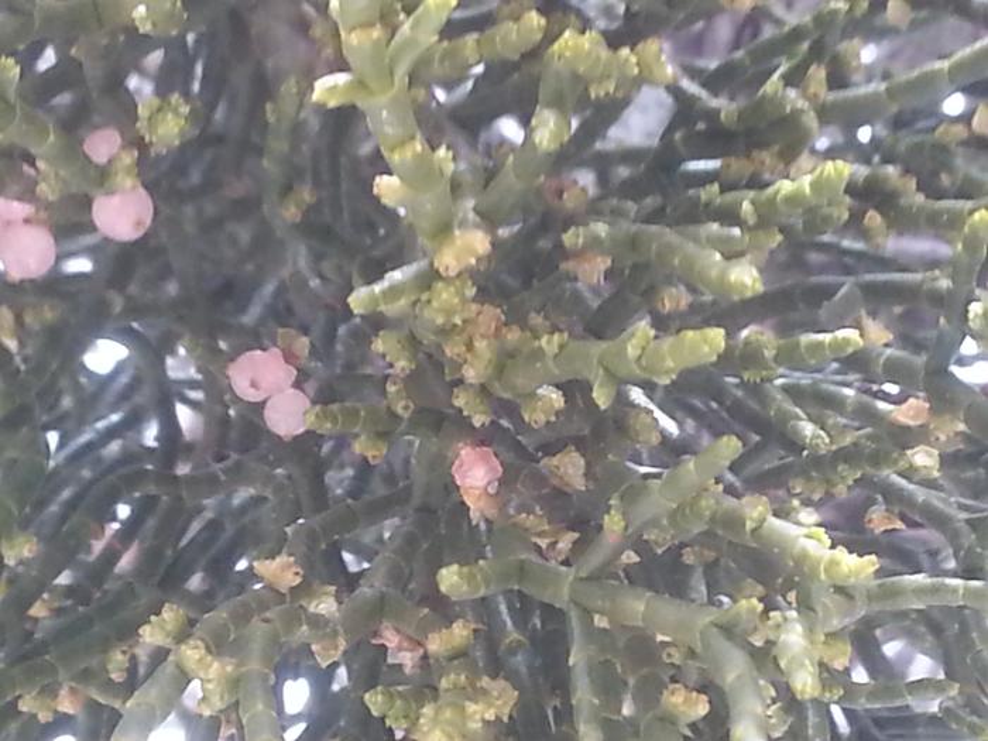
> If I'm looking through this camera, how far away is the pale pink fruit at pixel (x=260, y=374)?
6.2 in
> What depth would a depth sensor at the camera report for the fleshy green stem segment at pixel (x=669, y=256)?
5.5 in
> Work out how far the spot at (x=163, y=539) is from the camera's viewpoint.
6.6 in
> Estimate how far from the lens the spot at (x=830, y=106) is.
6.2 in
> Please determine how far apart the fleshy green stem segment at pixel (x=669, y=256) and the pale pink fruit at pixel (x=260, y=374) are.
1.4 in
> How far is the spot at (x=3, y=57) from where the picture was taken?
5.5 in
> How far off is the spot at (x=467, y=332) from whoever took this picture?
5.6 in
